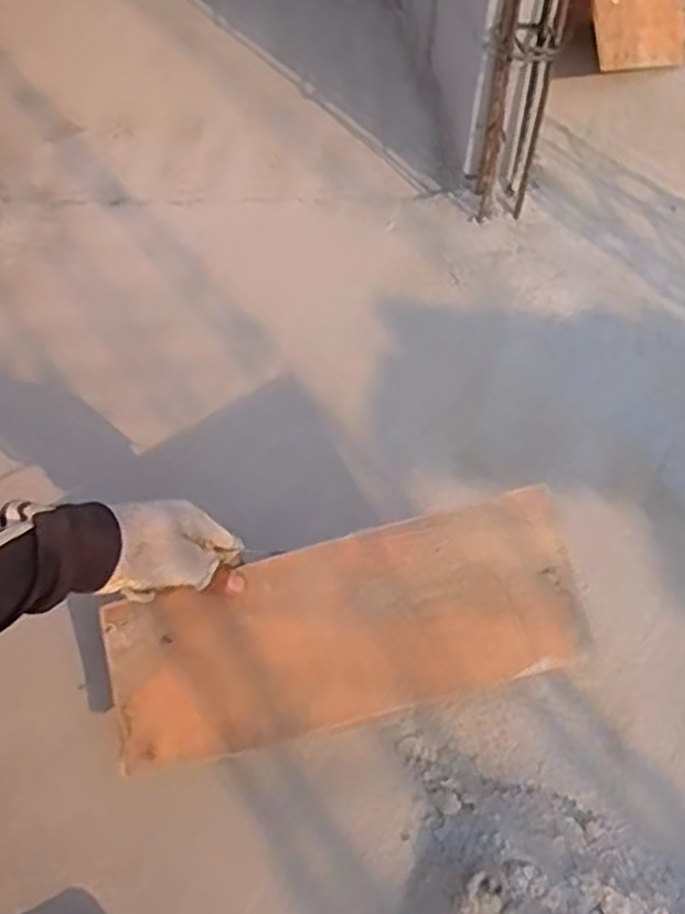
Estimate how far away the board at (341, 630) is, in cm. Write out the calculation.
Edge pixels: (111, 694), (572, 571)
Actual size ≈ 38.4 cm
Size in pixels = √((572 - 111)² + (694 - 571)²) = 477 px
Focal length ≈ 800 px
Distance = focal length × actual size / size in pixels = 800 × 38.4 / 477 = 64.4 cm
